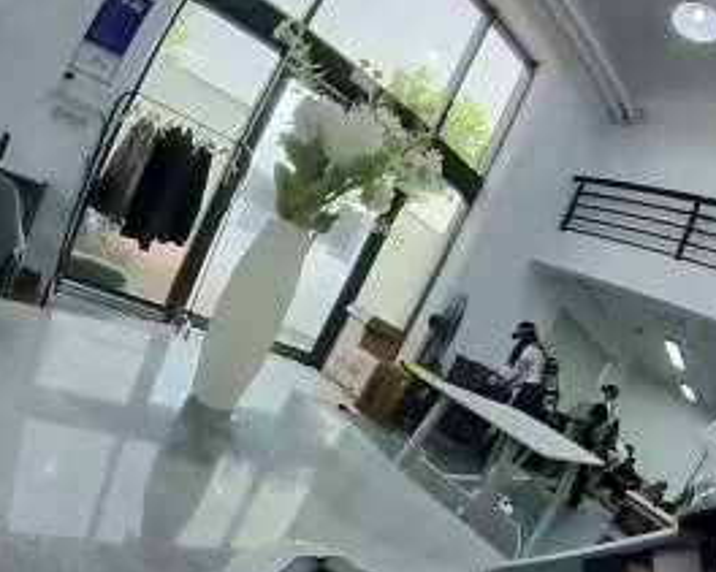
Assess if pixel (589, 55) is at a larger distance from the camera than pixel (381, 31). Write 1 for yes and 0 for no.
1
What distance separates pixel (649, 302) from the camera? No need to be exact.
around 426 centimetres
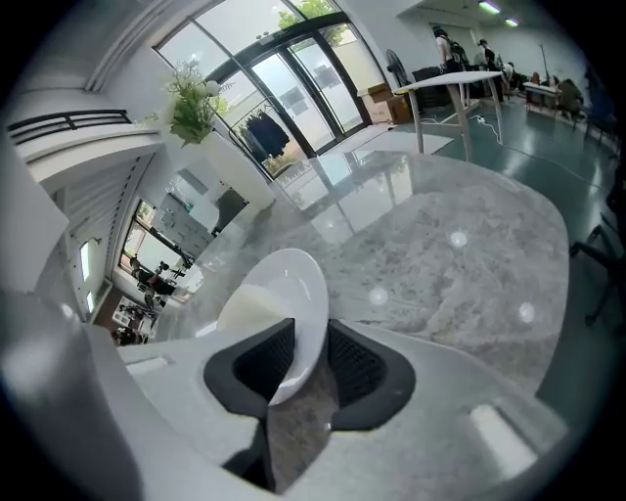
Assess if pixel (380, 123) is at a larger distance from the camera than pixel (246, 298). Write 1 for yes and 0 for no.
1
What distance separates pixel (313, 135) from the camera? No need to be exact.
around 271 centimetres
